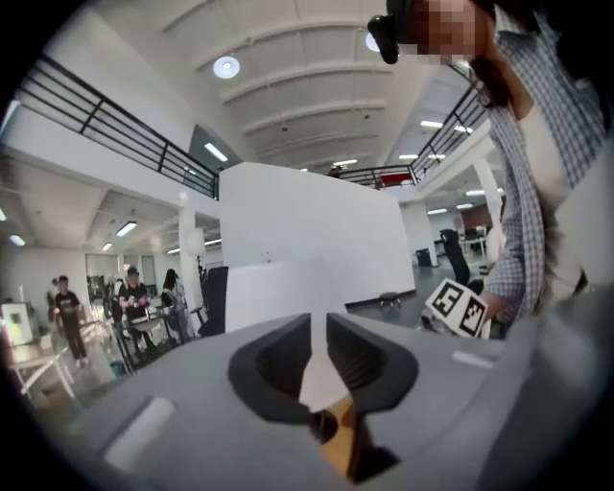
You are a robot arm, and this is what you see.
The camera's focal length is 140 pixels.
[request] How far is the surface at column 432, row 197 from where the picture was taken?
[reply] 357.3 cm
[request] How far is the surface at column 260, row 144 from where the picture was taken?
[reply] 472.1 cm
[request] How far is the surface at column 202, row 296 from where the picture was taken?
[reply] 186.9 cm
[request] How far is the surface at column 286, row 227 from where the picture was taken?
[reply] 262.6 cm
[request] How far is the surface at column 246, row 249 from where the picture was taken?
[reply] 266.9 cm
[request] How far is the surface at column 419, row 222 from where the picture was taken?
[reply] 428.0 cm
